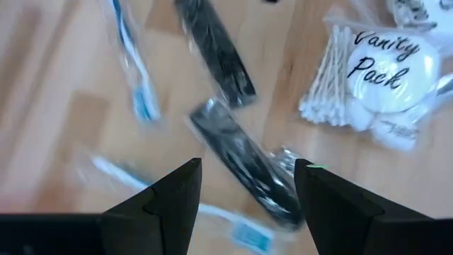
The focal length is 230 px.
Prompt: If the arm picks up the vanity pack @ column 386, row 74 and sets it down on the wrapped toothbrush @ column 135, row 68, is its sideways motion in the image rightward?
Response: no

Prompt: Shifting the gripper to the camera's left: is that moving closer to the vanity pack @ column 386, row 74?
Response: no

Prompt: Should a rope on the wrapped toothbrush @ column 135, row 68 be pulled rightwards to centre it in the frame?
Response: yes

